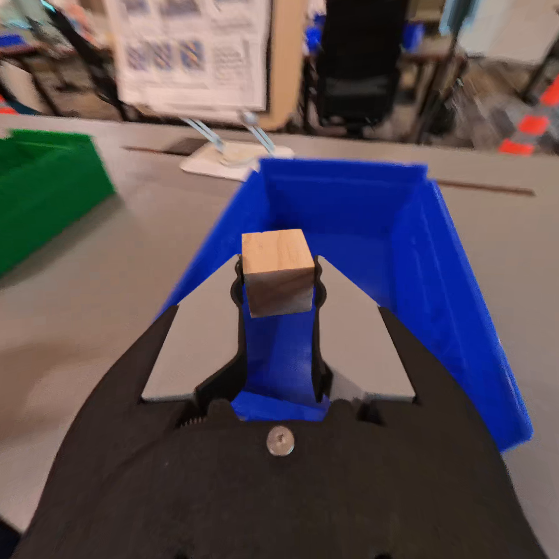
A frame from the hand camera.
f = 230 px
Input: How much distance separates the camera from the wooden cube at <277, 266> in inches? Tell me briefly.
Output: Close to 4.9 inches.
Input: Give the depth of the blue bin at <423, 272> relative to the camera. I need it in inches. Tell me briefly.
Output: Roughly 9.1 inches from the viewpoint.
Input: what is distance of the spot at pixel <555, 305> to the camera
I need it in inches. Tell me briefly.
Output: 10.4 inches or so.
Input: Could you figure out which of the spot at pixel <342, 228> and the spot at pixel <51, 360> is farther away? Answer in a sentence.
Output: That would be the spot at pixel <342, 228>.
Input: What's the depth to the spot at pixel <62, 229> in inches? Answer in a sentence.
Output: The camera is 15.9 inches from the spot at pixel <62, 229>.
Input: What depth would a depth sensor at the camera report for the spot at pixel <433, 259> in inches? Answer in a sentence.
Output: That's 8.6 inches.
Input: What depth does the camera see the spot at pixel <13, 536> at in inches? Answer in a sentence.
Output: That's 9.8 inches.
